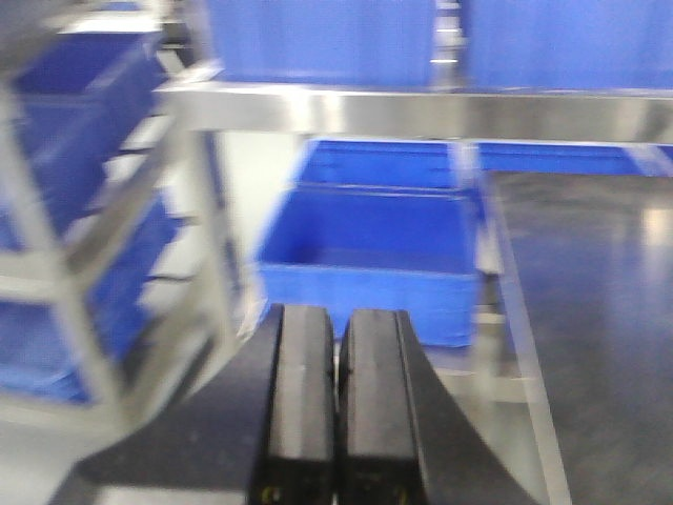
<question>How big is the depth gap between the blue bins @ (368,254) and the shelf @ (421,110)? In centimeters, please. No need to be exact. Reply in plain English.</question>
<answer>About 51 cm further away.</answer>
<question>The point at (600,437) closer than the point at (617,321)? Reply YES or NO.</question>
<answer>YES.</answer>
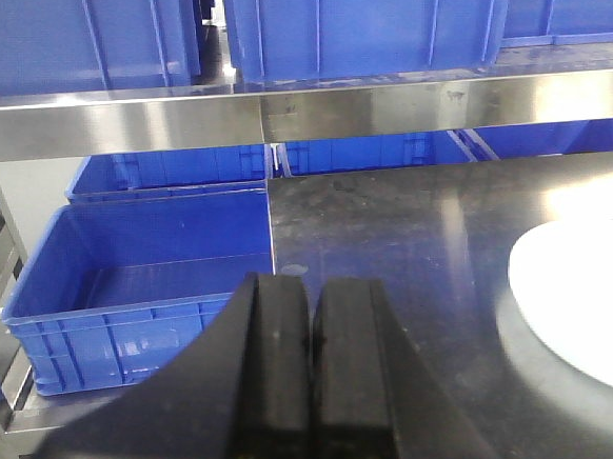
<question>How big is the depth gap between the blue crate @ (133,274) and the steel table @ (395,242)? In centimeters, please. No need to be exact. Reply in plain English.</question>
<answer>About 65 cm further away.</answer>
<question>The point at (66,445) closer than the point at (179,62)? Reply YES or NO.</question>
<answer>YES.</answer>
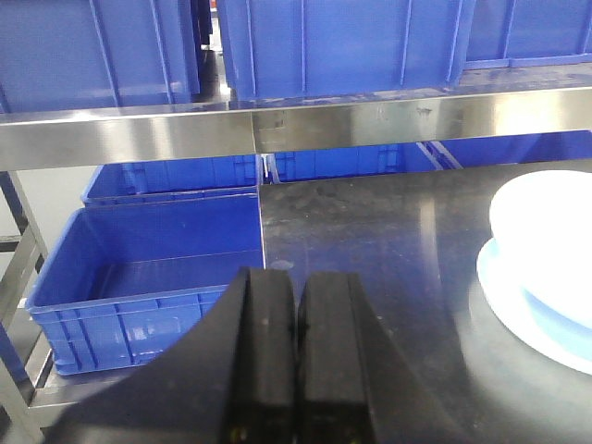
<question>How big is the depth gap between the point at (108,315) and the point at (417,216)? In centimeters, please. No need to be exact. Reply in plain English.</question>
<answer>About 28 cm further away.</answer>
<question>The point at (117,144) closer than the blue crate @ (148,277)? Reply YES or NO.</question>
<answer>YES.</answer>
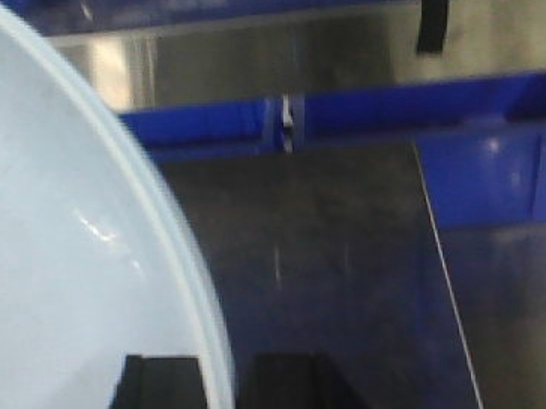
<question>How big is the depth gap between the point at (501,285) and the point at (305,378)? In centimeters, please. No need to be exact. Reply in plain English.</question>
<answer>About 92 cm further away.</answer>
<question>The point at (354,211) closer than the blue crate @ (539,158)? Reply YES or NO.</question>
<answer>YES.</answer>
